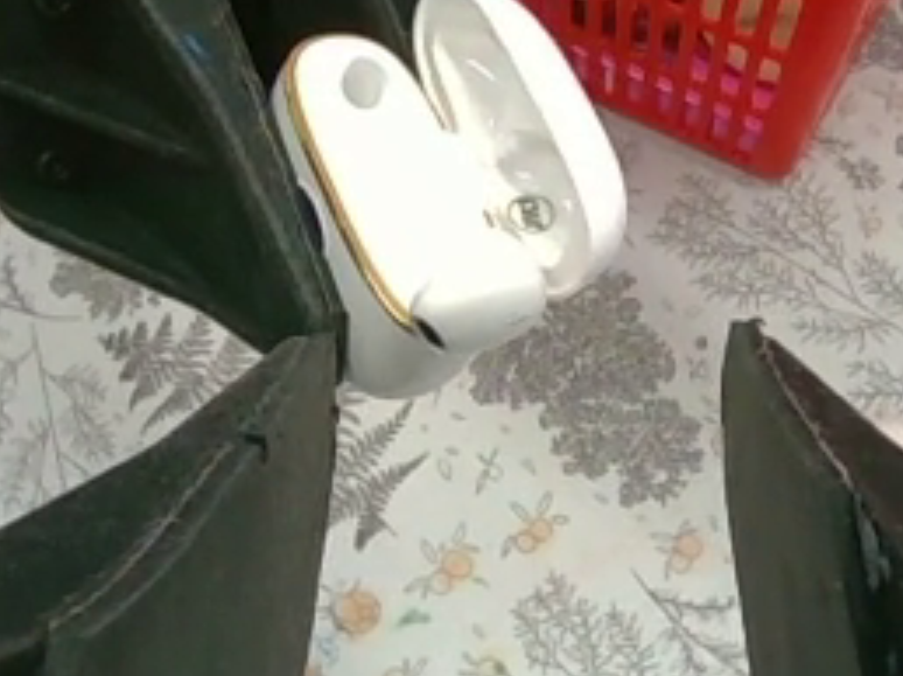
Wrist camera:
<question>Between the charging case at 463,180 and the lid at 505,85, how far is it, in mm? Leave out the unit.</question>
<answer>15</answer>
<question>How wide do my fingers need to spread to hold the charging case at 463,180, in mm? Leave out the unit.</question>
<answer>44</answer>
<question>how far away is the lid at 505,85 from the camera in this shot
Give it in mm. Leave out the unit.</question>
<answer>204</answer>
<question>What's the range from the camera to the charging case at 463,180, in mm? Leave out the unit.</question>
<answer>205</answer>
